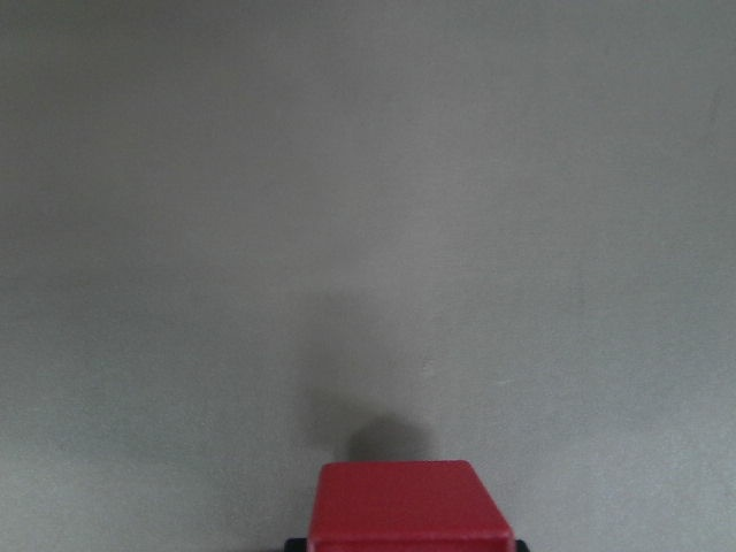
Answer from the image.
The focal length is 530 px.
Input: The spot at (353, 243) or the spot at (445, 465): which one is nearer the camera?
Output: spot at (445, 465)
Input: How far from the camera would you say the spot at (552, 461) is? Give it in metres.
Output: 0.193
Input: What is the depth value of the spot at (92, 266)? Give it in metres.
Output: 0.181
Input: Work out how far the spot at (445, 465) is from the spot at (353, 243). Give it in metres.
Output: 0.079
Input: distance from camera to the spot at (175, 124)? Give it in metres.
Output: 0.183
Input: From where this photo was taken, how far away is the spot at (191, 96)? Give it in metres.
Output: 0.183
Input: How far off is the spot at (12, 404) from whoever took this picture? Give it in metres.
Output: 0.179
